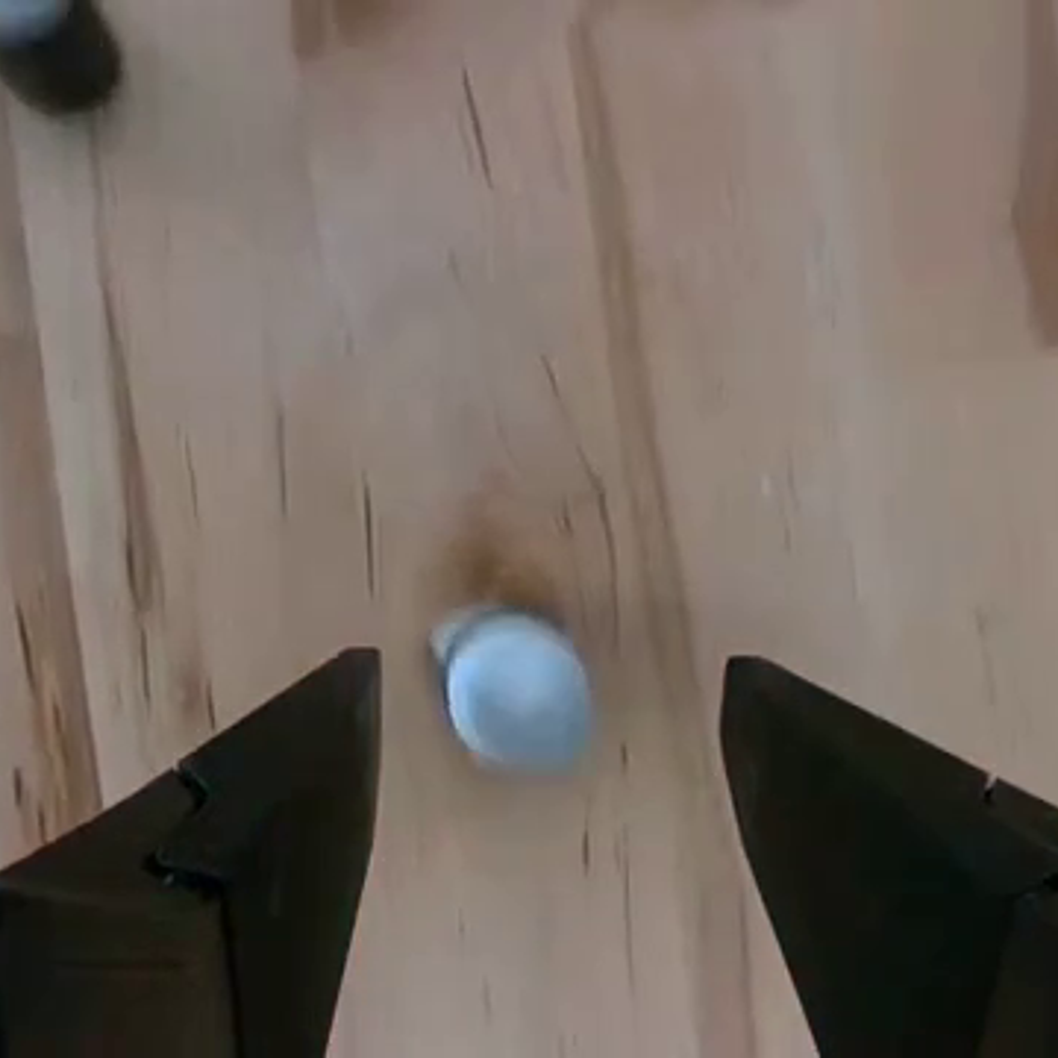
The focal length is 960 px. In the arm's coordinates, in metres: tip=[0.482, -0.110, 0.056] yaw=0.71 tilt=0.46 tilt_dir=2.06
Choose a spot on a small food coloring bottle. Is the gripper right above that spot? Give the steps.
Small food coloring bottle: pixel (515, 692)
Where the gripper would land: (569, 701)
Gap right in the picture: about -0.006 m
Gap up in the picture: about 0.001 m
Picture right, in the arm's axes = (cos(yaw), sin(yaw)) = (cos(0.71), sin(0.71)) = (0.758, 0.652)
Picture up, in the arm's axes = (-sin(yaw), cos(yaw)) = (-0.652, 0.758)
Move = gap right * picture right + gap up * picture up = -0.006 * (0.758, 0.652) + 0.001 * (-0.652, 0.758) = (-0.005, -0.003) m
New position = tip + move = (0.482, -0.110) + (-0.005, -0.003) = (0.477, -0.113) m
Distance to move = sqrt((-0.005)^2 + (-0.003)^2) = 0.006 m
Lined up (within 0.02 m)? 0.006 < 0.02, so yes
